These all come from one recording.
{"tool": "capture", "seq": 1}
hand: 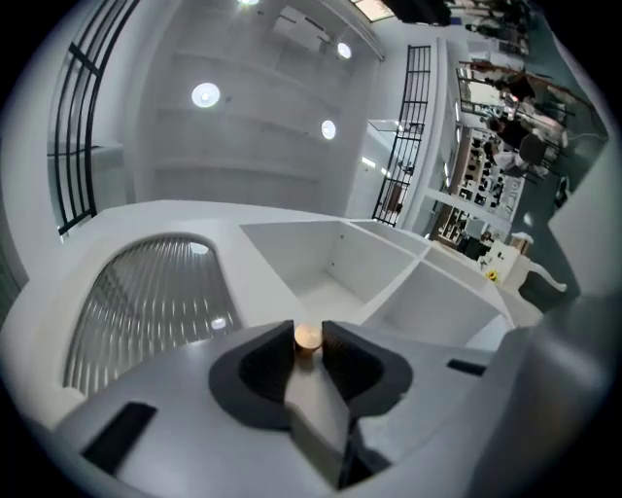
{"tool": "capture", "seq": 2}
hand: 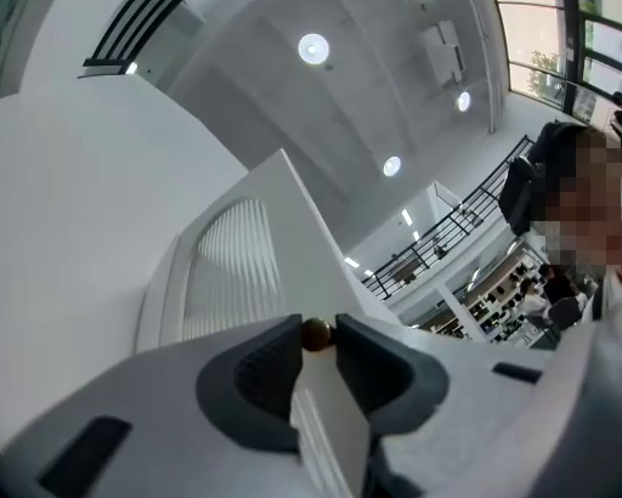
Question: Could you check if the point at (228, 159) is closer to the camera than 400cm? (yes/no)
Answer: yes

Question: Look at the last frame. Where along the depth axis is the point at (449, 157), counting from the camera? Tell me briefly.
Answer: It's about 453cm away.

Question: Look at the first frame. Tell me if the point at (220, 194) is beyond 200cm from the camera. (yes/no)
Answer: yes

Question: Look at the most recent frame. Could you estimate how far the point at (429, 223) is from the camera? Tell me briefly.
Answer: Approximately 583cm.

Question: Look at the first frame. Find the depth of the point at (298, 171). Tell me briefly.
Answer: Its depth is about 431cm.

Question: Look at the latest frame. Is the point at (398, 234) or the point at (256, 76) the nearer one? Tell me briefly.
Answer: Pretty sure it's the point at (256, 76).

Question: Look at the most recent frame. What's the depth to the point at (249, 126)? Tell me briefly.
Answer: Estimated at 333cm.

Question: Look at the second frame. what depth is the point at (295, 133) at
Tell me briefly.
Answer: It's roughly 365cm from the lens.

